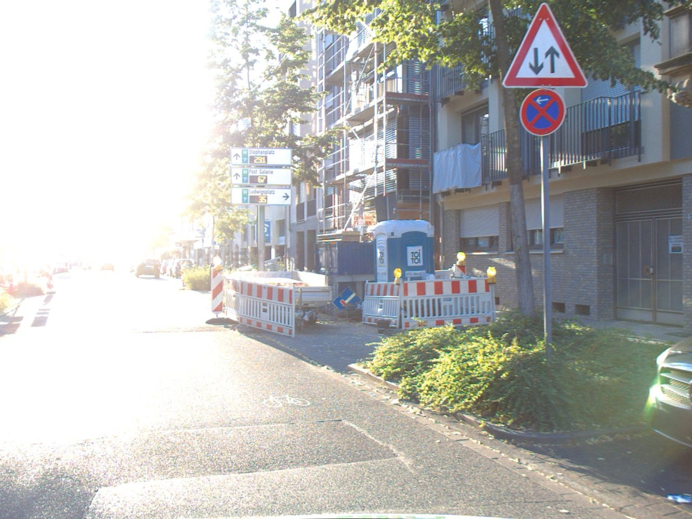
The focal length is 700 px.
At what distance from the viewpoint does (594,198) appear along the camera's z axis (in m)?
15.7

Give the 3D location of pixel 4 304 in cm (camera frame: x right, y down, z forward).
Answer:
(-1002, 125, 2060)

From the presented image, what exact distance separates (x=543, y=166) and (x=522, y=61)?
1199cm

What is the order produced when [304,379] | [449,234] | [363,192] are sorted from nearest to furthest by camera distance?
[304,379] < [449,234] < [363,192]

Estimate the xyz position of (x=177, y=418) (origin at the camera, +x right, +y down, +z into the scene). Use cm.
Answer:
(-165, 148, 686)

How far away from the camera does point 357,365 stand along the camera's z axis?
969cm

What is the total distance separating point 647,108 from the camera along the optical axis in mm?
13686

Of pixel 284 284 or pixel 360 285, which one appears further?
pixel 360 285

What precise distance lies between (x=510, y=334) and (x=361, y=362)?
2.68m

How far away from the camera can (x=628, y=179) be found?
575 inches

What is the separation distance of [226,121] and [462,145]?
8.94 metres

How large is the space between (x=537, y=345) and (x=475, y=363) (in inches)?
47.1

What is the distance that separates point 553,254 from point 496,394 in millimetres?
11279

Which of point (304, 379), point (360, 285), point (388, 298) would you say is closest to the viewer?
point (304, 379)

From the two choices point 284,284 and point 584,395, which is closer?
point 584,395

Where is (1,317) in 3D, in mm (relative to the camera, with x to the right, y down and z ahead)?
(-9188, 1464, 18743)

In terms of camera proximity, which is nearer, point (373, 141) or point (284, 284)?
point (284, 284)

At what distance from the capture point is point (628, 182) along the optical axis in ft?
48.1

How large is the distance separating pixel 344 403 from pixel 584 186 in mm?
10399

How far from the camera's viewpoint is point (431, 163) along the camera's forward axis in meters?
22.6

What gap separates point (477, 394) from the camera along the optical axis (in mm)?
6571

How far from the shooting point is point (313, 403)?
7.64 meters

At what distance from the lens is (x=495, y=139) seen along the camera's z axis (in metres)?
19.0
